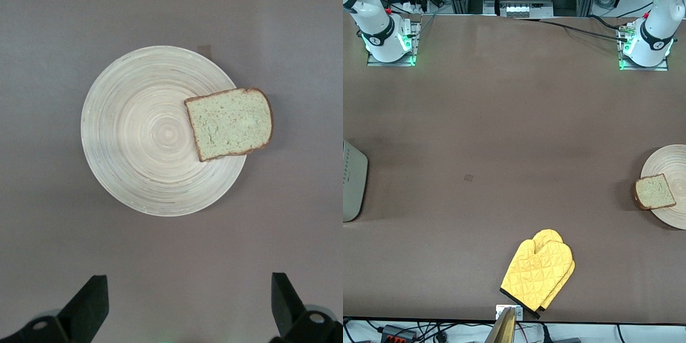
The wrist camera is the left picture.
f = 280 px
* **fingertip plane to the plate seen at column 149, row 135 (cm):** 37
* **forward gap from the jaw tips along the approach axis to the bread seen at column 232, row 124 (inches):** 13
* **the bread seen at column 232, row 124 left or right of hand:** right
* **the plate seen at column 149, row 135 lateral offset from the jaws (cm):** left: 10
